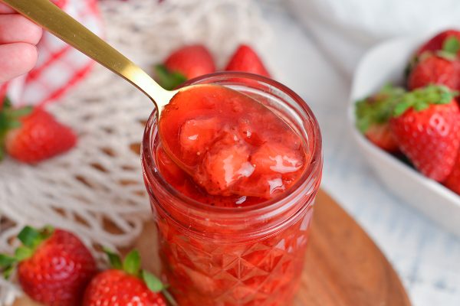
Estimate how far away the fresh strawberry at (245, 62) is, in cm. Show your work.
Edge pixels: (225, 68), (270, 75)
Real span ≈ 2.5 cm
Span in the image = √((270 − 225)² + (75 − 68)²) = 46 px
Focal length ≈ 880 px
Depth = focal length × real span / span in the image = 880 × 2.5 / 46 = 47.8 cm
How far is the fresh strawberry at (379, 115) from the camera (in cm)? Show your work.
Edge pixels: (388, 83), (389, 151)
Real span ≈ 3.6 cm
Span in the image = √((389 − 388)² + (151 − 83)²) = 68 px
Depth = focal length × real span / span in the image = 880 × 3.6 / 68 = 46.6 cm
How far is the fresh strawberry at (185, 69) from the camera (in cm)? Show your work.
Edge pixels: (155, 78), (212, 55)
Real span ≈ 3.4 cm
Span in the image = √((212 − 155)² + (78 − 55)²) = 61 px
Depth = focal length × real span / span in the image = 880 × 3.4 / 61 = 49.0 cm
